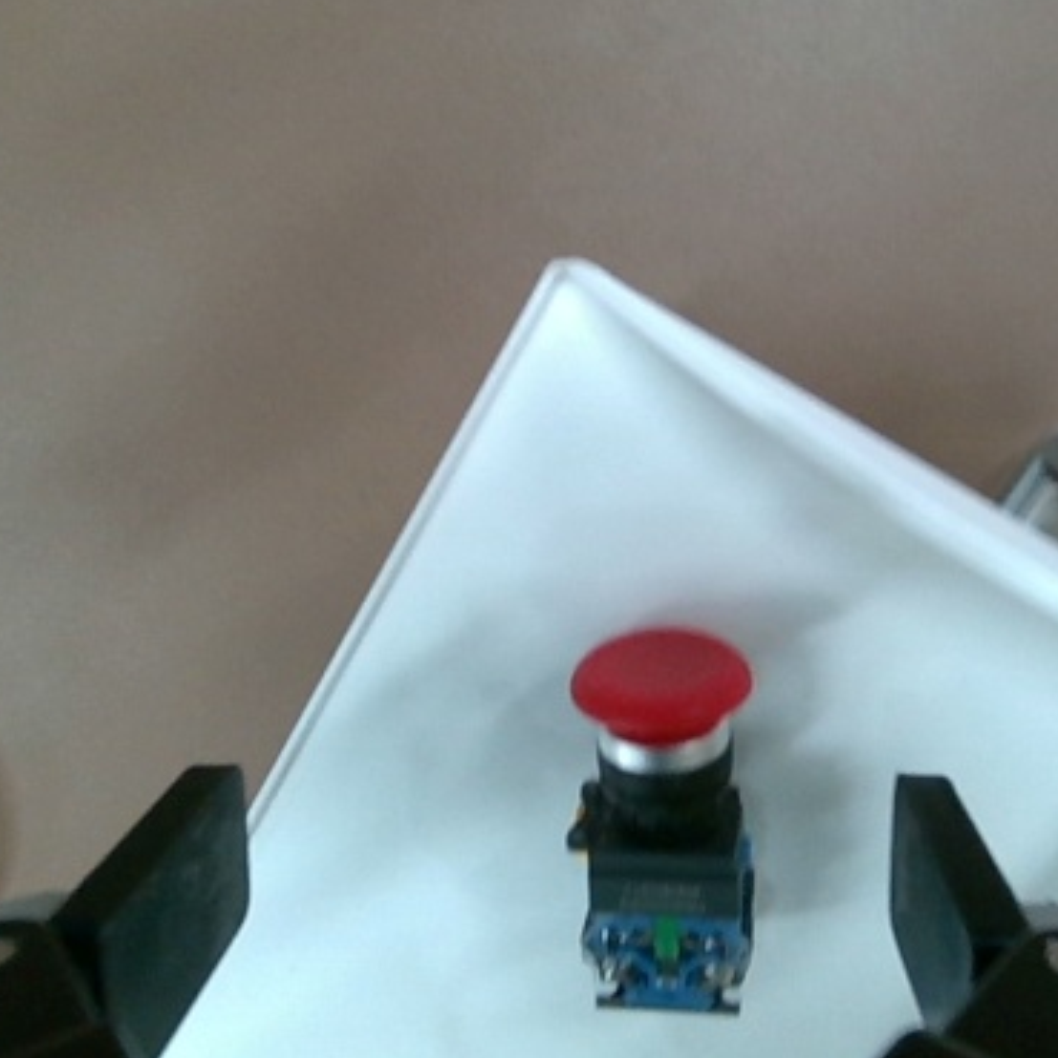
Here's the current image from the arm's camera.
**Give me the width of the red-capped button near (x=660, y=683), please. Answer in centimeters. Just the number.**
3.9

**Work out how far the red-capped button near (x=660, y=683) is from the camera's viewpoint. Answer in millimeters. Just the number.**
238

